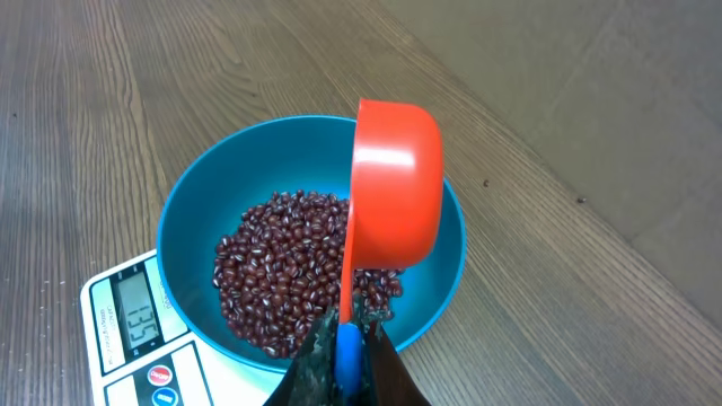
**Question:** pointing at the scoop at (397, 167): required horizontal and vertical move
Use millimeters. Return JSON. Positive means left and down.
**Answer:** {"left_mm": -11, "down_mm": -37}

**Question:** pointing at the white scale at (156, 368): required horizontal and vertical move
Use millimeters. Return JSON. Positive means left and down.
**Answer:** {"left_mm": 126, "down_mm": 116}

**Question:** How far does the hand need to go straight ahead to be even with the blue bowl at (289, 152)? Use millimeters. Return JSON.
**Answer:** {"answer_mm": 183}

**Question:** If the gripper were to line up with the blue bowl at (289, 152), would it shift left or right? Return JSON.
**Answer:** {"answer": "left"}

